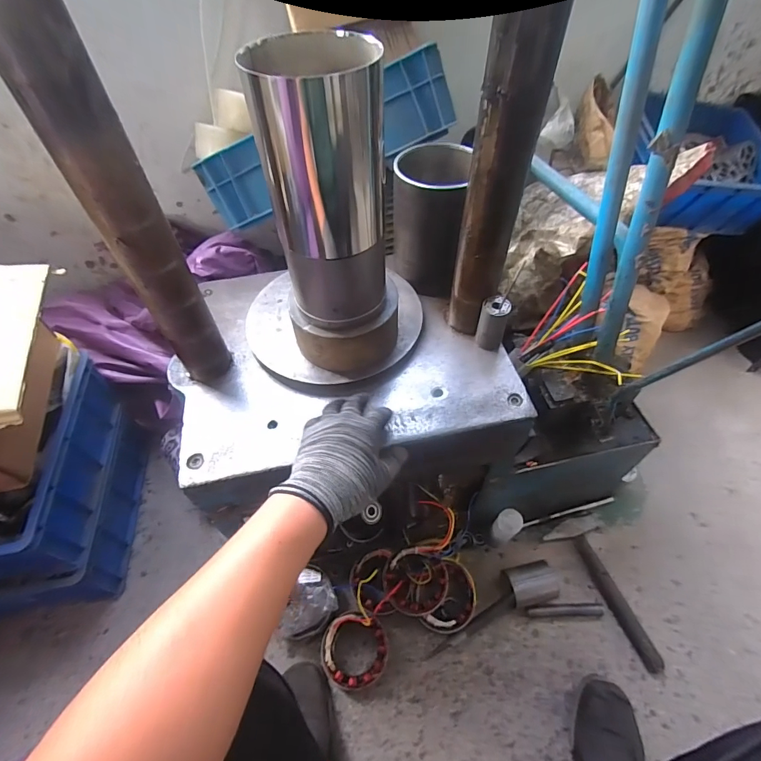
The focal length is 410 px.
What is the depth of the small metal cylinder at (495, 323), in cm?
59.1
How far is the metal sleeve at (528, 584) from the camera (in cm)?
77.7
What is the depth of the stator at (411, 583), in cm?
76.3
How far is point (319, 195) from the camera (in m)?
0.393
